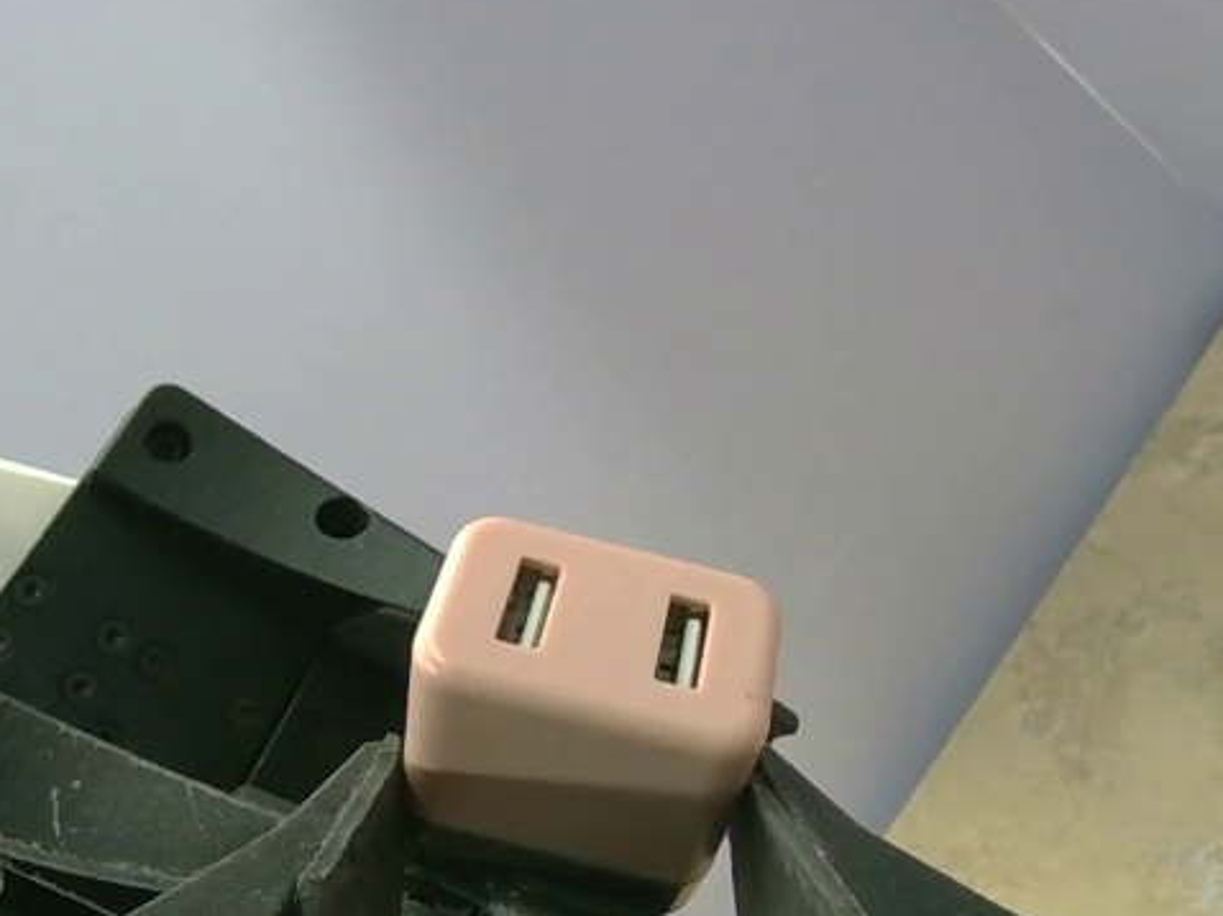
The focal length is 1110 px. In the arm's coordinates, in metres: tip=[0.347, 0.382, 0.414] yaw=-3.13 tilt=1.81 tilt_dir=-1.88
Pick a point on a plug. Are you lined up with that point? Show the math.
Plug: pixel (594, 661)
Where the gripper would land if lowered straight down: below the image
Error right in the image ≈ 0.021 m
Error up in the image ≈ -0.019 m (measured in the arm's xy plane; from this camera angle, the point appears above the landing spot)
Image right, in the arm's axes = (cos(yaw), sin(yaw)) = (cos(-3.13), sin(-3.13)) = (-1.000, -0.012)
Image up, in the arm's axes = (-sin(yaw), cos(yaw)) = (0.012, -1.000)
Move = error right × image right + error up × image up = 0.021 × (-1.000, -0.012) + (-0.019) × (0.012, -1.000) = (-0.021, 0.019) m
Goal = tip + move = (0.347, 0.382) + (-0.021, 0.019) = (0.326, 0.401) m
Distance to move = √((-0.021)² + 0.019²) = 0.028 m
Lined up (within 0.02 m)? 0.028 ≥ 0.02, so no
